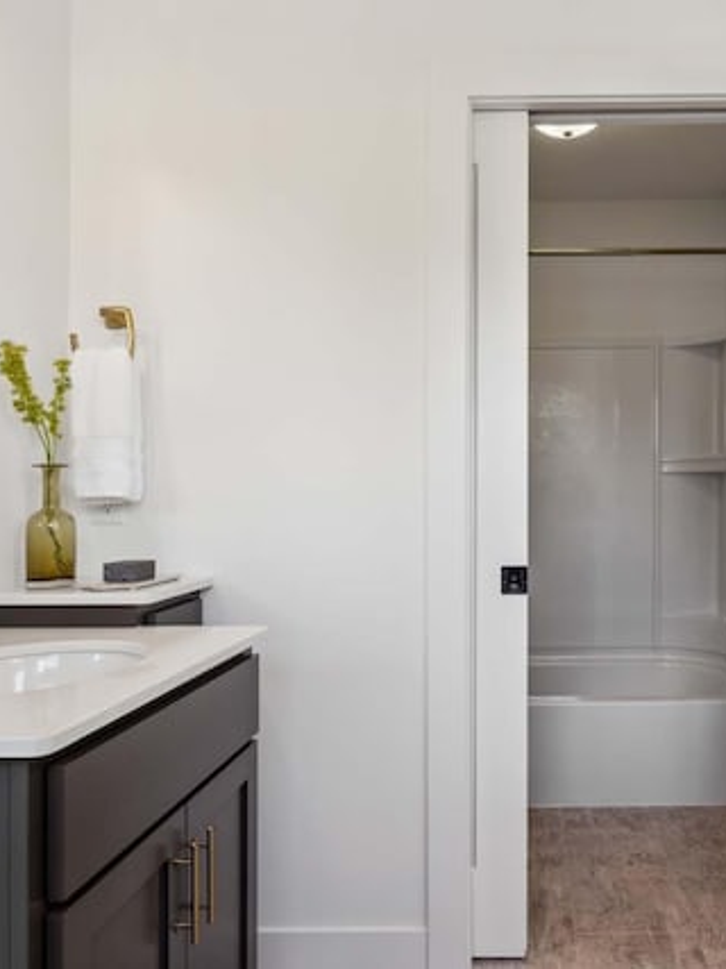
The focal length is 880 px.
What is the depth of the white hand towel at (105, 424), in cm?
208.8
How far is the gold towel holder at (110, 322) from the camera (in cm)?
216.8
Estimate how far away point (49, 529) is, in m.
2.02
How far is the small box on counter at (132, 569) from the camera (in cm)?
199.7
